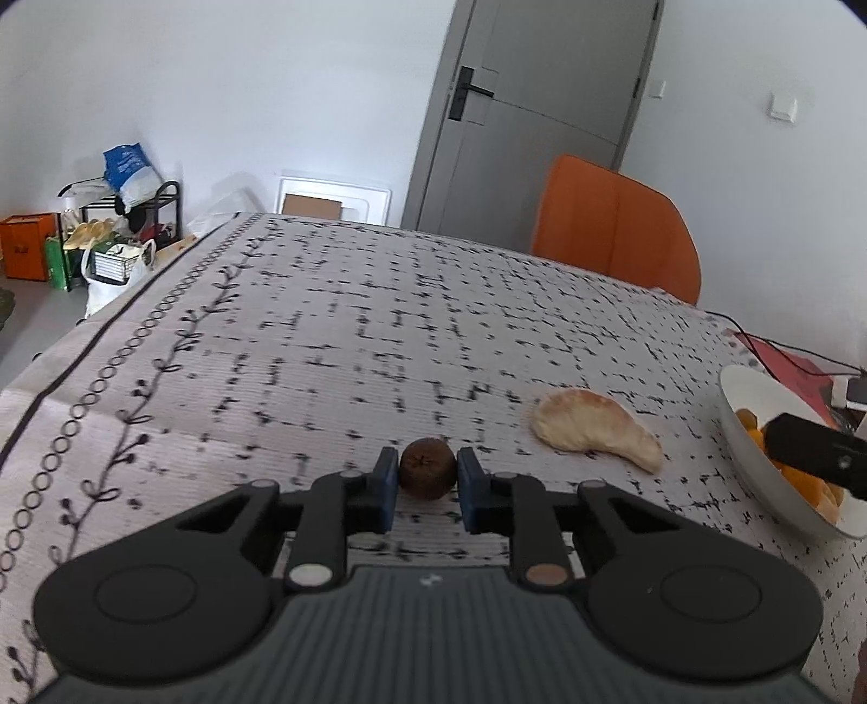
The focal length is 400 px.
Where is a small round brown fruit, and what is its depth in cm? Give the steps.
Location: (428, 468)
Opposite edges: (427, 438), (427, 499)
Apparent size = 499 - 438 = 61 px
Actual size ≈ 2.1 cm
Depth = focal length * actual size / apparent size = 400 * 2.1 / 61 = 13.8 cm
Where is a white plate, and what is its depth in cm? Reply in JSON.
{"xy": [745, 387], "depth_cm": 28.3}
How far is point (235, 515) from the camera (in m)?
0.082
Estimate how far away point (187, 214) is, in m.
1.478
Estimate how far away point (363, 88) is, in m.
1.288
